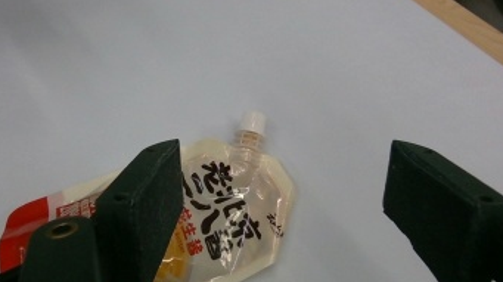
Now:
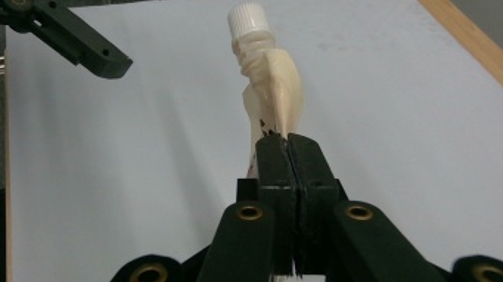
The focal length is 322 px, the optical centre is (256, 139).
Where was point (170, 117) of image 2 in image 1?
[18, 68]
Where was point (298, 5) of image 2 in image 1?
out of view
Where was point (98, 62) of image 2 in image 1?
moved
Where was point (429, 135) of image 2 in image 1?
[318, 33]
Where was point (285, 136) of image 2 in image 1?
moved
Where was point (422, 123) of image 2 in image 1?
[309, 23]
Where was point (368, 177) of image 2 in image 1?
[261, 85]
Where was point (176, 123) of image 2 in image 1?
[27, 73]
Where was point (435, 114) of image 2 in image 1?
[321, 13]
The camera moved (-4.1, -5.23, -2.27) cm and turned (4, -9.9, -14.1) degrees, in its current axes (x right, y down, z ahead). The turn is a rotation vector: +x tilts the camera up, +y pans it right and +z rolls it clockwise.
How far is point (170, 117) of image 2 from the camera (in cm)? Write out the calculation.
In image 1: (18, 68)
Lens distortion: small
Without the rotation = (18, 68) rotated by (-4, 9.9, 14.1) degrees = (116, 54)
Disparity in y = 54 − 117 = -63 px
Pixels from centre = 54 − 139 = -85 px
Depth = (focal length × move down − pixels from centre × move ahead) ÷ disparity = (322 × (-5.23) − (-85) × (-2.27)) ÷ (-63) = (-1684.06 − 192.95) ÷ (-63) = -1877.01 ÷ (-63) = 29.8 cm
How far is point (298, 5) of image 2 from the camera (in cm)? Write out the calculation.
In image 1: out of view, so can't triangulate
Estimated depth ≈ 41.1 cm
